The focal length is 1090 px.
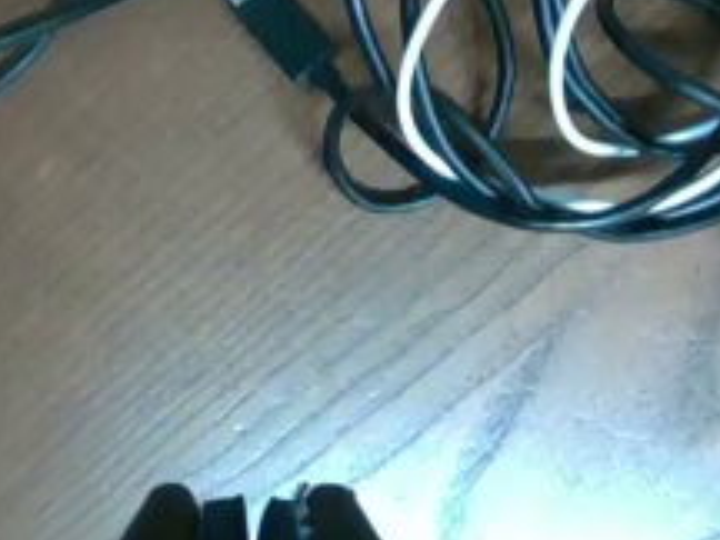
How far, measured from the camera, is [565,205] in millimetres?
298

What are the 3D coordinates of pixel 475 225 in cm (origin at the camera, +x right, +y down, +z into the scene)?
(3.1, -1.3, 30.6)

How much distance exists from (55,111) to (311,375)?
0.10 m

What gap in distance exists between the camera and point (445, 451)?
1.014 feet

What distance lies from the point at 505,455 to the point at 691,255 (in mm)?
77

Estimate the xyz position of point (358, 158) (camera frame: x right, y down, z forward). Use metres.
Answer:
(-0.001, -0.031, 0.300)

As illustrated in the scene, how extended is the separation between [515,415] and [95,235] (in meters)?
0.13

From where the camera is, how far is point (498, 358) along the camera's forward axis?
1.017 ft

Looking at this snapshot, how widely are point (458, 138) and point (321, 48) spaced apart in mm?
44

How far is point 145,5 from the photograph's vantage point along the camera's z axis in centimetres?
28.7

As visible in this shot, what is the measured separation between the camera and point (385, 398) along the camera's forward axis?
1.002 ft

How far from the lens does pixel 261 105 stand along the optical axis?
29.4cm

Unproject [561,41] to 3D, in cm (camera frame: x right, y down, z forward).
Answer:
(5.3, -6.1, 29.0)

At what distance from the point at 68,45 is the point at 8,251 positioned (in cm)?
5.8

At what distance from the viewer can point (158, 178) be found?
0.29 meters

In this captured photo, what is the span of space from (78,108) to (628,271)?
16.0 cm

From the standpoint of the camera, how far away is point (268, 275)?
29.8 cm

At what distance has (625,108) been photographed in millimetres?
312
